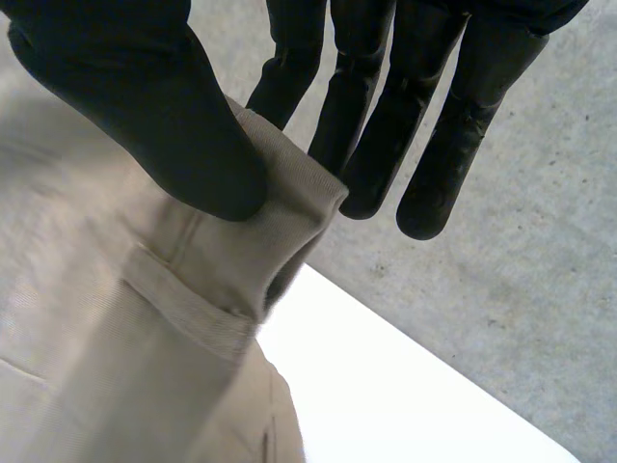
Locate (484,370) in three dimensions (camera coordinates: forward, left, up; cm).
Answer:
(64.4, -30.6, -24.4)

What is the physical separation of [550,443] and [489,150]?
476 mm

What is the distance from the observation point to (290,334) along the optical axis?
0.501m

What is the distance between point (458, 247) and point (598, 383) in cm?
29.0

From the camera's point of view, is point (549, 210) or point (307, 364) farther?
point (549, 210)

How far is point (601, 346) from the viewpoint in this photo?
57.5cm

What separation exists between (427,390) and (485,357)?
16.1cm

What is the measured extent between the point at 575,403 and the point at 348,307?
38.5 cm

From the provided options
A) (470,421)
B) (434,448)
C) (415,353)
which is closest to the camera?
(434,448)

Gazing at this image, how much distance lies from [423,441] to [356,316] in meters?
0.243

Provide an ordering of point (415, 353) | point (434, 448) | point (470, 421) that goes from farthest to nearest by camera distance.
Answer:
point (415, 353), point (470, 421), point (434, 448)

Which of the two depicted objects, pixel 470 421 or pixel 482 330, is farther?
pixel 482 330

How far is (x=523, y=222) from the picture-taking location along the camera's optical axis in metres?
0.600

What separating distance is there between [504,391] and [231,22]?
0.852m

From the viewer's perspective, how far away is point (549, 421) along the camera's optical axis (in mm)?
613

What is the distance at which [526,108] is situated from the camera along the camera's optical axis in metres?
0.582

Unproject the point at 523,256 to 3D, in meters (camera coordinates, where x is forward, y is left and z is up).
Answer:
(0.604, -0.349, -0.045)

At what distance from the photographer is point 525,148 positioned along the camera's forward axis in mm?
588

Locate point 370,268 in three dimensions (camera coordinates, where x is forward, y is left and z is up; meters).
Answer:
(0.703, -0.121, -0.074)

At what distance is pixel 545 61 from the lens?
1.860ft

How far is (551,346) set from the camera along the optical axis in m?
0.601

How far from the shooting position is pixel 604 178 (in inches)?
21.77

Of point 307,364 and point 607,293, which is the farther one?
point 607,293
